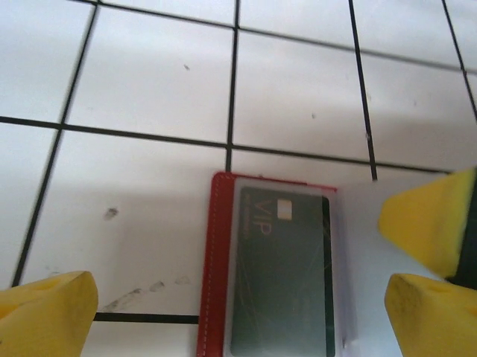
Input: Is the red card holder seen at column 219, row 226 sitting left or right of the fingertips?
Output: Left
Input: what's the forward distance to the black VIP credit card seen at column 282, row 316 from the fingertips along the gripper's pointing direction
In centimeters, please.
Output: Around 3.9 centimeters
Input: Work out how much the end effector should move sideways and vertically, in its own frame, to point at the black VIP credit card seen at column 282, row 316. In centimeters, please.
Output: Right by 2.2 centimeters, down by 6.2 centimeters
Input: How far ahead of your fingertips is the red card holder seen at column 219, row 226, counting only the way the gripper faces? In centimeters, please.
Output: Around 6.9 centimeters
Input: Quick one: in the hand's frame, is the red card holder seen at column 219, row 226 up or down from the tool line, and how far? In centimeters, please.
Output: Down by 2.5 centimeters
